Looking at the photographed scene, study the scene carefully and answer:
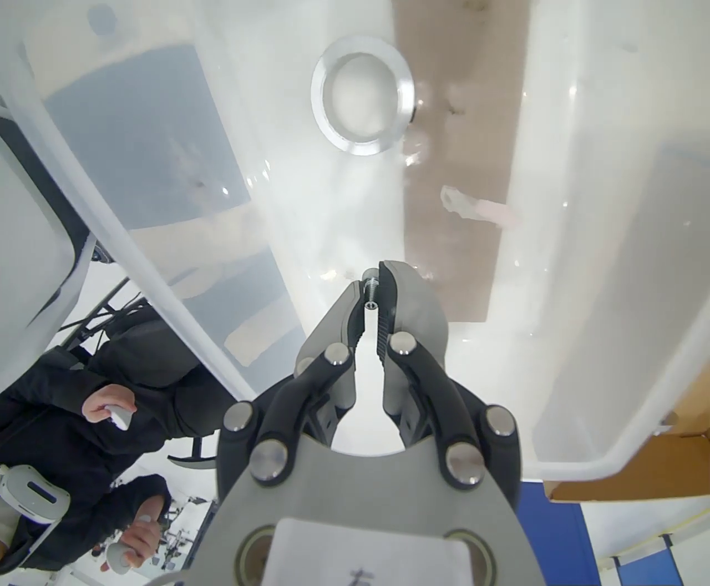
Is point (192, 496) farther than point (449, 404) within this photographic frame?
Yes

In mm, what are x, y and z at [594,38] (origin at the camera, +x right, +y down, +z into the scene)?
(101, -108, 105)

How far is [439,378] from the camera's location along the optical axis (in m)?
0.078

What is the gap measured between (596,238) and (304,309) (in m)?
0.211

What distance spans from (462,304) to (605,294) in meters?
0.096

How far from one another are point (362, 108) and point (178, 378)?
0.937 m

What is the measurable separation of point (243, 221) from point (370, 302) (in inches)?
3.99

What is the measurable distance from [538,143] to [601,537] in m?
5.119

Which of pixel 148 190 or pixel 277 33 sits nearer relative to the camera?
pixel 148 190

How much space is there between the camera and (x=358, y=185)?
0.160 meters

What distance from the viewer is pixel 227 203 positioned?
0.491ft

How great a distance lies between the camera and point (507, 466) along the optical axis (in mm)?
60

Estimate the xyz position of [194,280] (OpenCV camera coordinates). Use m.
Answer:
(-0.076, -0.001, 0.118)

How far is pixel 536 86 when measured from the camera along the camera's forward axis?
12.0 centimetres

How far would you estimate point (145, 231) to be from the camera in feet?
0.313

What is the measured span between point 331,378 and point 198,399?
3.044ft

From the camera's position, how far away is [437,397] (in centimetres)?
7.3

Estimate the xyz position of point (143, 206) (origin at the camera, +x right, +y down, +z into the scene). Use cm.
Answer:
(-8.3, -2.9, 9.5)

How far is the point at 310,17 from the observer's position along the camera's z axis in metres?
0.114

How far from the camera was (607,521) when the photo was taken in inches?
96.96

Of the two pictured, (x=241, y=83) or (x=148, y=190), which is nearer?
(x=148, y=190)

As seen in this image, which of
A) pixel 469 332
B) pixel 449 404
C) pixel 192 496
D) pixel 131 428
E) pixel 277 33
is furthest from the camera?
pixel 192 496

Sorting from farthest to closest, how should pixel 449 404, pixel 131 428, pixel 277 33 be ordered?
pixel 131 428
pixel 277 33
pixel 449 404
